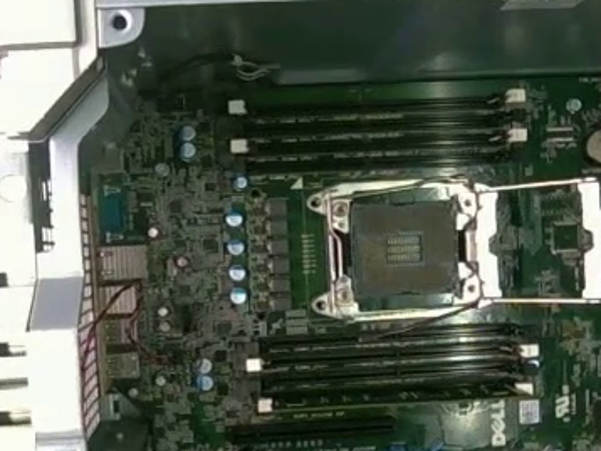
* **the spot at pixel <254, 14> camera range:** 22.8cm
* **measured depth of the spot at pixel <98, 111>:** 22.0cm
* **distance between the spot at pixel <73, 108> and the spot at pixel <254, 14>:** 6.9cm
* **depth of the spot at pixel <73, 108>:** 21.8cm
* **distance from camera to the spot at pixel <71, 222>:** 21.6cm
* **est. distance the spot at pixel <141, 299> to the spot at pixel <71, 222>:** 13.4cm
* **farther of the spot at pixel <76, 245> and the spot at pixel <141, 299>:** the spot at pixel <141, 299>
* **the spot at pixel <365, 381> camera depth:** 35.9cm
